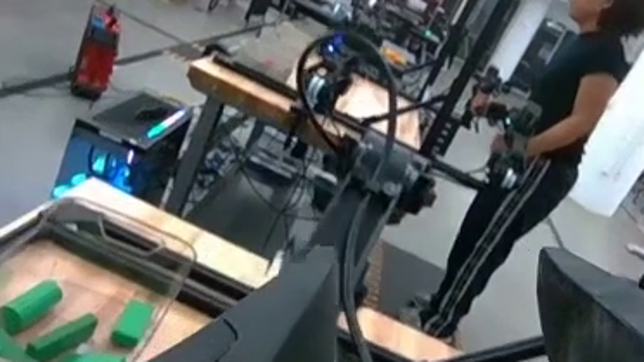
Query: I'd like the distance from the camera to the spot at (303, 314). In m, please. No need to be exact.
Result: It's 0.08 meters away.
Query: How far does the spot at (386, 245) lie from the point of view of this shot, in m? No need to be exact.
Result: The camera is 3.13 meters from the spot at (386, 245).
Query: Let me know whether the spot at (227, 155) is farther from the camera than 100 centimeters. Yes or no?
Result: yes
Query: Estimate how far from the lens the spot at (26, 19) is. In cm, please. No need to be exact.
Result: That's 402 centimeters.
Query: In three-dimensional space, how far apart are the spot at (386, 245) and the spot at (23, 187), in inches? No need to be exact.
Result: I'd say 69 inches.
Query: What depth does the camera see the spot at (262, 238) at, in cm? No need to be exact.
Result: The depth is 237 centimeters.
